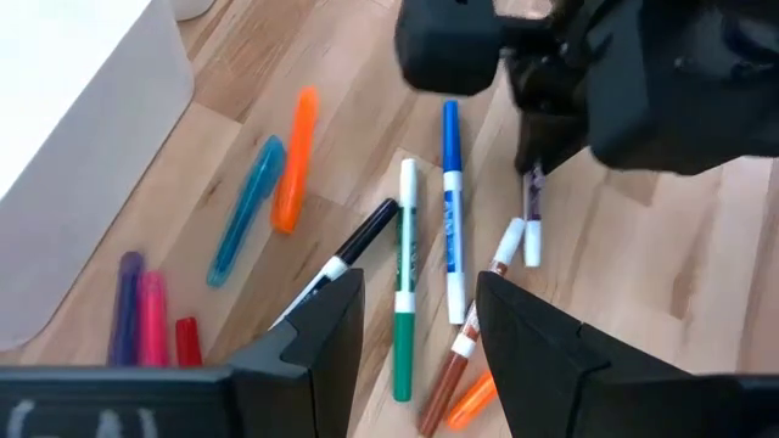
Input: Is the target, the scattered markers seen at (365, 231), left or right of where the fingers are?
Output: left
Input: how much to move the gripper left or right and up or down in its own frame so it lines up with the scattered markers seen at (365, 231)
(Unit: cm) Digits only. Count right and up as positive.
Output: -2.6, -2.6
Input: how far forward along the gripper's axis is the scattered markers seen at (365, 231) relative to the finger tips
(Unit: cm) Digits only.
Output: 11.1
